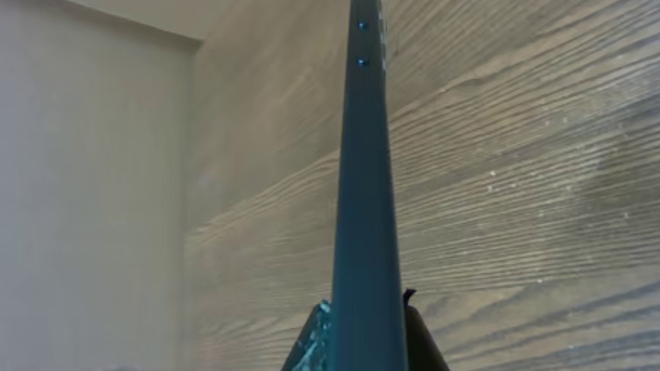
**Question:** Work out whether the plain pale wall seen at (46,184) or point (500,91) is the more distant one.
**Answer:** the plain pale wall seen at (46,184)

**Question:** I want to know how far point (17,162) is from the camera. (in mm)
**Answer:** 854 mm

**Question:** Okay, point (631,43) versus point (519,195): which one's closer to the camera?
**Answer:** point (631,43)

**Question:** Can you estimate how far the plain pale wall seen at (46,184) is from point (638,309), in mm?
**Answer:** 899 mm

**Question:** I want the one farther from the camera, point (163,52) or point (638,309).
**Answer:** point (163,52)

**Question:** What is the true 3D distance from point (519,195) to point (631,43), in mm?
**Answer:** 114 mm

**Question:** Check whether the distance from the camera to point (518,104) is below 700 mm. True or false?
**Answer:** true

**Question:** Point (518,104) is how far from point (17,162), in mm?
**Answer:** 840 mm

